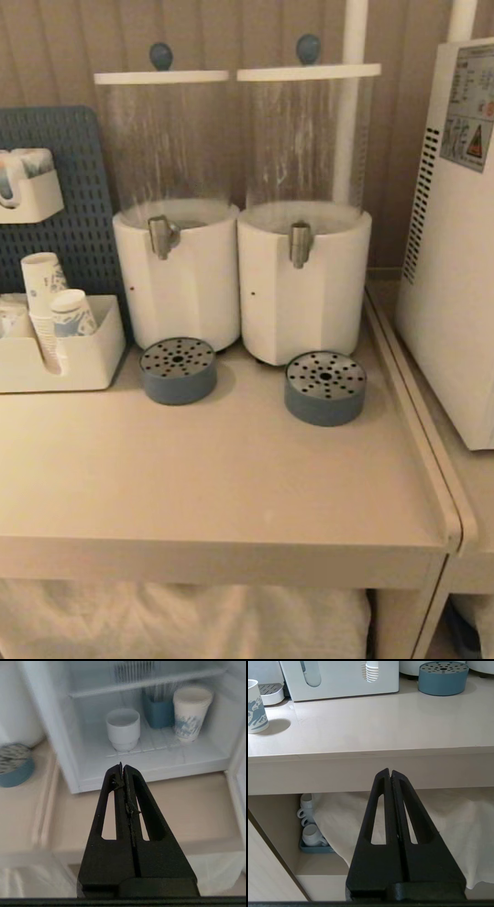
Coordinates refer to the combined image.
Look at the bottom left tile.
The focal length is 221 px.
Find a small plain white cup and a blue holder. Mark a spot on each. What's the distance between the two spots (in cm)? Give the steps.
Small plain white cup: at (123, 729), depth ≈ 45.0 cm
Blue holder: at (158, 712), depth ≈ 49.4 cm
Gap in the image plane ≈ 9.7 cm
Depth gap = 49.4 - 45.0 = 4.4 cm
Distance = √(gap in the image plane² + depth gap²) = √(9.7² + 4.4²) = 10.7 cm
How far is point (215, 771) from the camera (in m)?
0.482
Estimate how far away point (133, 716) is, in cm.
47.3
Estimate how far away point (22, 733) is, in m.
0.607
